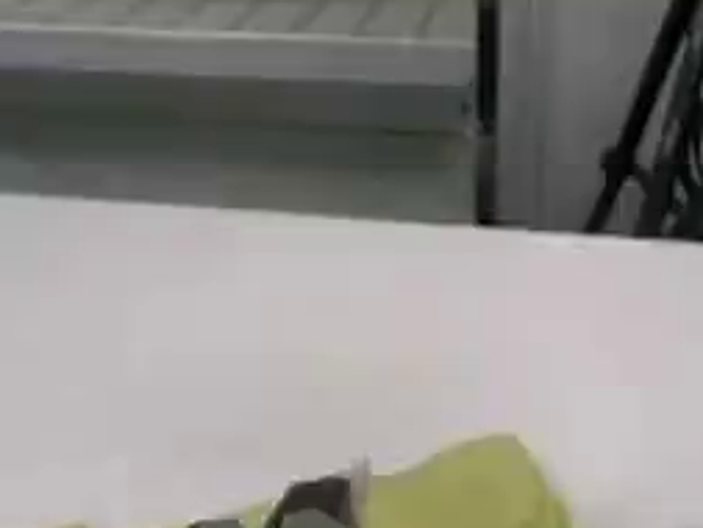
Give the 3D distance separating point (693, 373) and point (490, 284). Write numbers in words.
Nine centimetres
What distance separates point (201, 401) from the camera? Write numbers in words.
Twenty-nine centimetres
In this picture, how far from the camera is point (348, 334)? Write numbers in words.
Thirty-one centimetres
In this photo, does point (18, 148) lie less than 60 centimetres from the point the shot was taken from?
No
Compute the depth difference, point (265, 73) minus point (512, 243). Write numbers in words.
Forty-eight centimetres
